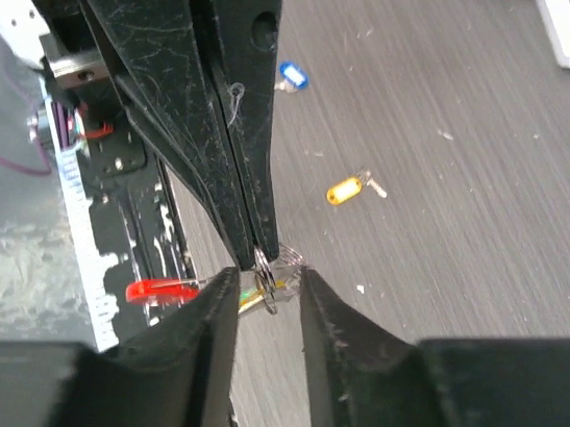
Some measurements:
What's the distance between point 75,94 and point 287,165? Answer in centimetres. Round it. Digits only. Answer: 26
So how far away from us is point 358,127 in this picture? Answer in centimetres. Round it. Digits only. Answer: 56
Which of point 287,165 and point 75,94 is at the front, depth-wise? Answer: point 75,94
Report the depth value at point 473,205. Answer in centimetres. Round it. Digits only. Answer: 54
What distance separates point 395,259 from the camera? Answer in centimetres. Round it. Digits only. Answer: 52
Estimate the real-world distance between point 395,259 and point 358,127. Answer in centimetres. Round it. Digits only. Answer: 18
